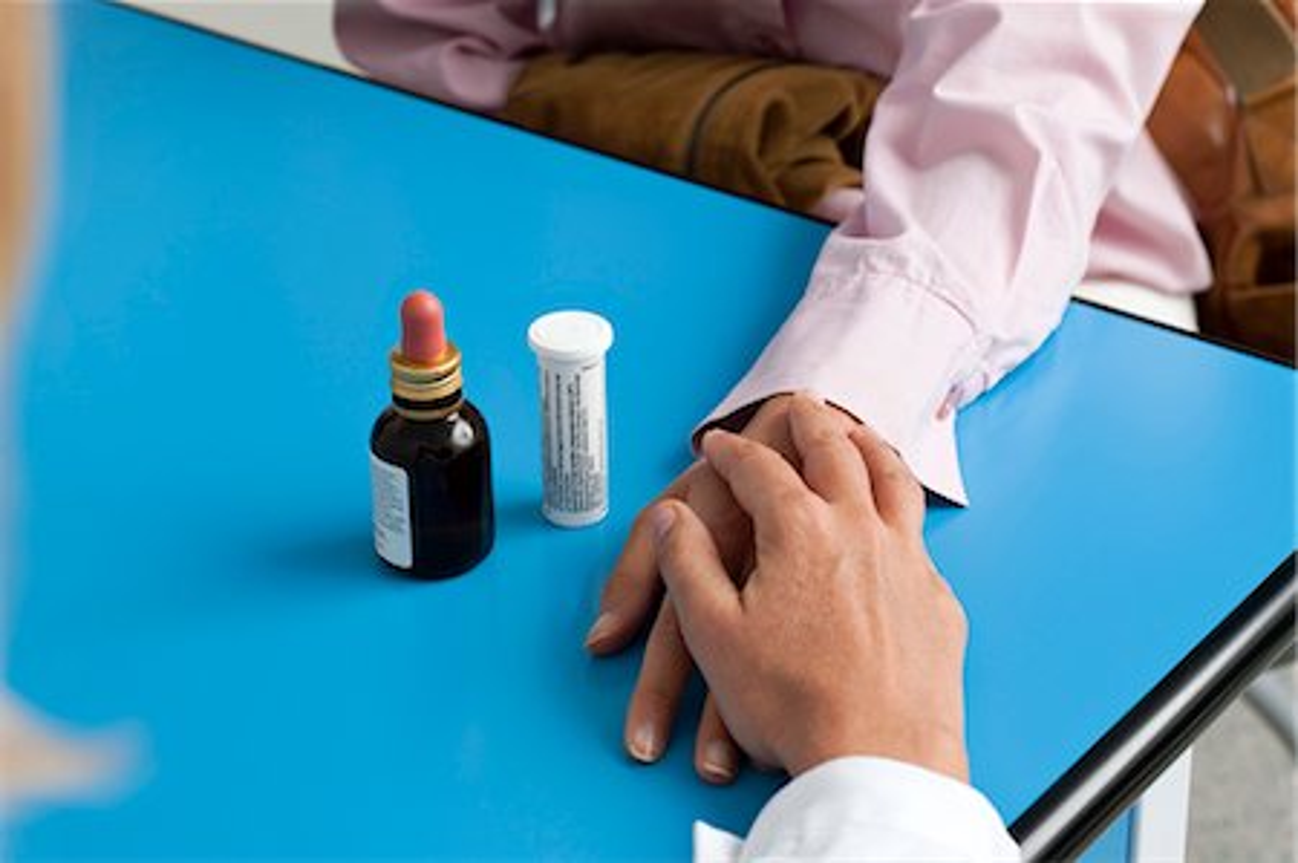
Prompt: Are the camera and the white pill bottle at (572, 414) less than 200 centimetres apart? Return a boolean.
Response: True

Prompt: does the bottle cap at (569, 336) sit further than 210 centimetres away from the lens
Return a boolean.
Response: False

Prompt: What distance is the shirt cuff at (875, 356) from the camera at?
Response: 100.1 centimetres.

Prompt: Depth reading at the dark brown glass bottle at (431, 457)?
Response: 89.3 centimetres.

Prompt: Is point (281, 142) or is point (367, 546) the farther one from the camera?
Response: Point (281, 142).

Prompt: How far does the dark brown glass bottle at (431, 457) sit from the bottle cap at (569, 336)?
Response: 7.2 centimetres.

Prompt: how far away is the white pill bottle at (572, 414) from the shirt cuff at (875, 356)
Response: 13.0 centimetres.

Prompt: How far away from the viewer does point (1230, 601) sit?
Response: 93.6 centimetres.

